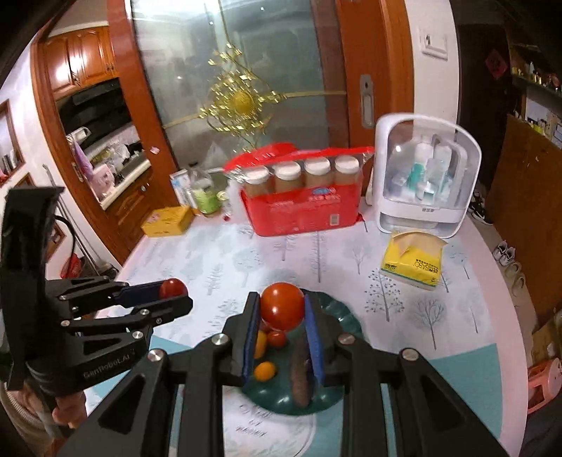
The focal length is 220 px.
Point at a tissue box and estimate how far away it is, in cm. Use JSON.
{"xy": [167, 221], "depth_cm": 65.1}
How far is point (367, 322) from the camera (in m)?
0.367
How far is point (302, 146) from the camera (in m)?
0.617
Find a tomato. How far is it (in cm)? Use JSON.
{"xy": [281, 305], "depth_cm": 11.2}
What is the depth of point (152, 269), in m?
0.564
